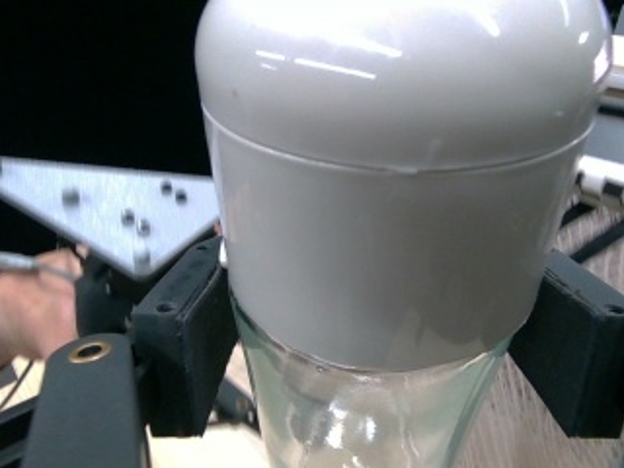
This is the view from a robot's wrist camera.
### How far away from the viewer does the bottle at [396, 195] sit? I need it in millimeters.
50 mm

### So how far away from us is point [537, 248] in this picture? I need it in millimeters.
62 mm

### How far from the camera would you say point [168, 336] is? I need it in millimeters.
70 mm

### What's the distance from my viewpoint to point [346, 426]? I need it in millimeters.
80 mm

